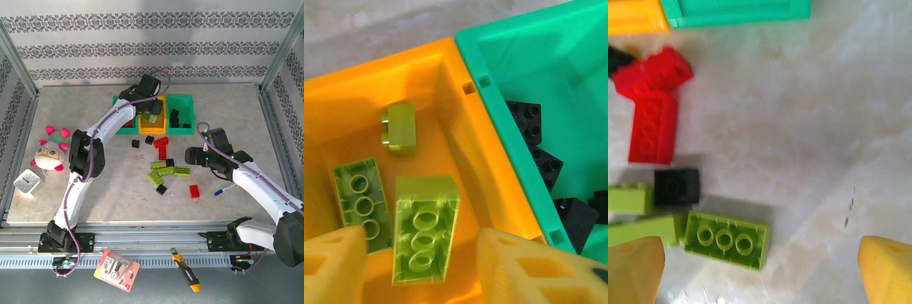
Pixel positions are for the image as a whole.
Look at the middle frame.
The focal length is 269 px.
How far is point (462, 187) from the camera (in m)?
0.212
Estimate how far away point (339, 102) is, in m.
0.165
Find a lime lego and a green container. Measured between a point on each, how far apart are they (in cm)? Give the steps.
Lime lego: pixel (424, 239), depth ≈ 13.2 cm
Green container: pixel (587, 66), depth ≈ 20.9 cm
Offset across the image ≈ 17.0 cm
Depth offset = 20.9 − 13.2 = 7.7 cm
Distance = √(offset across the image² + depth offset²) = √(17.0² + 7.7²) = 18.7 cm
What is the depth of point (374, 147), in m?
0.217
